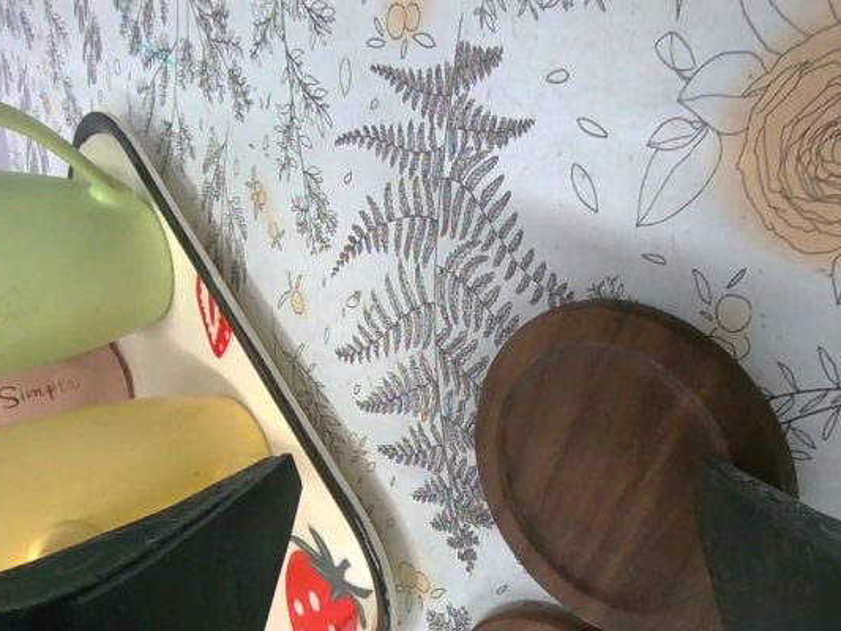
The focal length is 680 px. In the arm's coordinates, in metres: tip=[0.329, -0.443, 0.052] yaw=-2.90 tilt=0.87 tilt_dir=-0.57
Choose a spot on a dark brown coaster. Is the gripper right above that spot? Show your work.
Dark brown coaster: pixel (619, 398)
Spot straight below the gripper: (573, 432)
Offset right in the picture: about 0.012 m
Offset up in the picture: about 0.011 m
Picture right, in the arm's axes = (cos(yaw), sin(yaw)) = (cos(-2.90), sin(-2.90)) = (-0.971, -0.239)
Picture up, in the arm's axes = (-sin(yaw), cos(yaw)) = (0.239, -0.971)
Move = offset right * picture right + offset up * picture up = 0.012 * (-0.971, -0.239) + 0.011 * (0.239, -0.971) = (-0.009, -0.014) m
Goal = tip + move = (0.329, -0.443) + (-0.009, -0.014) = (0.320, -0.457) m
Distance to move = sqrt((-0.009)^2 + (-0.014)^2) = 0.017 m
Lined up (within 0.02 m)? 0.017 < 0.02, so yes
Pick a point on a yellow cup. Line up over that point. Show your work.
Yellow cup: pixel (41, 481)
Spot straight below the gripper: (573, 432)
Offset right in the picture: about -0.156 m
Offset up in the picture: about -0.033 m
Picture right, in the arm's axes = (cos(yaw), sin(yaw)) = (cos(-2.90), sin(-2.90)) = (-0.971, -0.239)
Picture up, in the arm's axes = (-sin(yaw), cos(yaw)) = (0.239, -0.971)
Move = offset right * picture right + offset up * picture up = -0.156 * (-0.971, -0.239) + (-0.033) * (0.239, -0.971) = (0.144, 0.069) m
Goal = tip + move = (0.329, -0.443) + (0.144, 0.069) = (0.473, -0.374) m
Distance to move = sqrt(0.144^2 + 0.069^2) = 0.160 m
Lined up already (within 0.02 m)? 0.160 >= 0.02, so no
